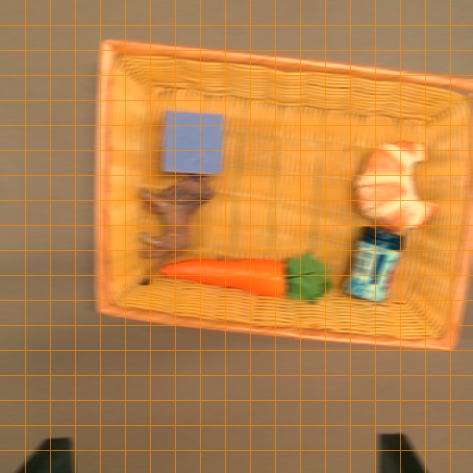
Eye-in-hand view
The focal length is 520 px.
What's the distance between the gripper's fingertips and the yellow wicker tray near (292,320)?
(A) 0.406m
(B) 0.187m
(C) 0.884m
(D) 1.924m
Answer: (A)
